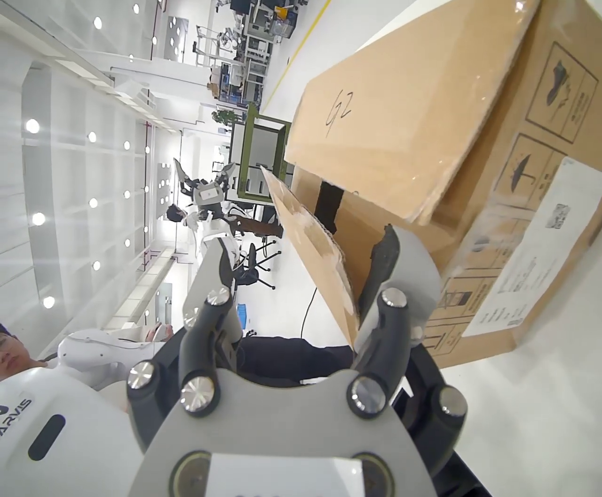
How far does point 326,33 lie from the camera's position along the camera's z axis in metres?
2.223

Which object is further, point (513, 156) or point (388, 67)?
point (388, 67)

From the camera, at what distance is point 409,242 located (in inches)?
3.69

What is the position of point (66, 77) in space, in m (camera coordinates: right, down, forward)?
(-4.421, -3.217, 4.060)

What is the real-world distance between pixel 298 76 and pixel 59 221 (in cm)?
532.3

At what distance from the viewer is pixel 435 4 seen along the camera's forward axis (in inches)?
11.47

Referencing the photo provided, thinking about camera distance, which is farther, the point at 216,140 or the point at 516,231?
the point at 216,140

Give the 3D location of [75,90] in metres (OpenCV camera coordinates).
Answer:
(-4.414, -3.091, 4.294)

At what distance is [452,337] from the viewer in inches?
6.08

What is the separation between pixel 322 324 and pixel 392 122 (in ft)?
5.832

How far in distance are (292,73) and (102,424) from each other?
13.440 ft

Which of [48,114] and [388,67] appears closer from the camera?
[388,67]

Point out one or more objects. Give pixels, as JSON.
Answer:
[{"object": "label", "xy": [531, 264]}]

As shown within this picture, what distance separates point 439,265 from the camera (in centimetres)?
12.0

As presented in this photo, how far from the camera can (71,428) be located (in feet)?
1.017

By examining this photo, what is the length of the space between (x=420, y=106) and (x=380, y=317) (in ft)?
0.371

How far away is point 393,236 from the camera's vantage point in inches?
3.99

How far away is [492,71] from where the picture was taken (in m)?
0.081
